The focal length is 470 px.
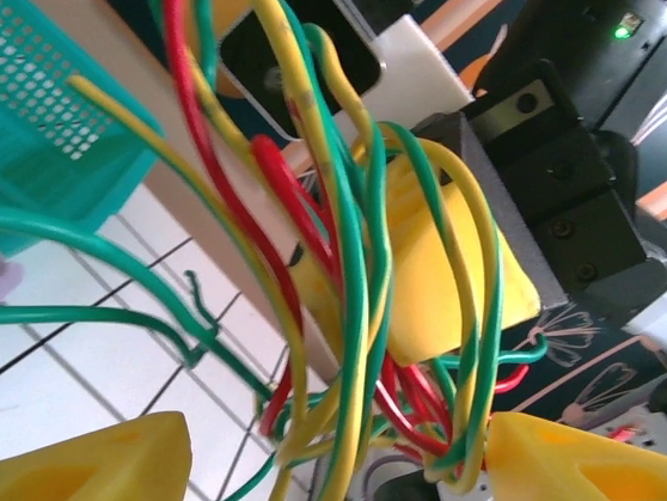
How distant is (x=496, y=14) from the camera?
57.3 centimetres

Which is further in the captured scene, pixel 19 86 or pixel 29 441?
pixel 19 86

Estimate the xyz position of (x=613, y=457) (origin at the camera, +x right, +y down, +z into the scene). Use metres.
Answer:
(0.043, 0.032, 0.071)

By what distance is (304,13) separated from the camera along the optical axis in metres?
0.143

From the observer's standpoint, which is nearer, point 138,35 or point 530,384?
point 138,35

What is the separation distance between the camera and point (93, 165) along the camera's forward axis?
0.510 meters

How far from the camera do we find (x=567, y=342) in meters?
0.688

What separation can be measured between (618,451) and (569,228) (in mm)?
88

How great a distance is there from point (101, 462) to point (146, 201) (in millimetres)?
589

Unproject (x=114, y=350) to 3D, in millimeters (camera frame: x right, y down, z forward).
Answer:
(-198, 91, 421)

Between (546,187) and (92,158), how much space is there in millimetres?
502

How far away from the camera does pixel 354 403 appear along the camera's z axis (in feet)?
0.245

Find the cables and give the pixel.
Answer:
(346,212)

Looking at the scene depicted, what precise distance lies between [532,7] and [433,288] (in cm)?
17.2

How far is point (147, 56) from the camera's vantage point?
2.102ft

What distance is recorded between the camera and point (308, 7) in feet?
0.467

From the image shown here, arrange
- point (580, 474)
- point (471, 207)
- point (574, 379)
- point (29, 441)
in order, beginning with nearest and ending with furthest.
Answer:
1. point (580, 474)
2. point (471, 207)
3. point (29, 441)
4. point (574, 379)

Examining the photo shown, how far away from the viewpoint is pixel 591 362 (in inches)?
27.24
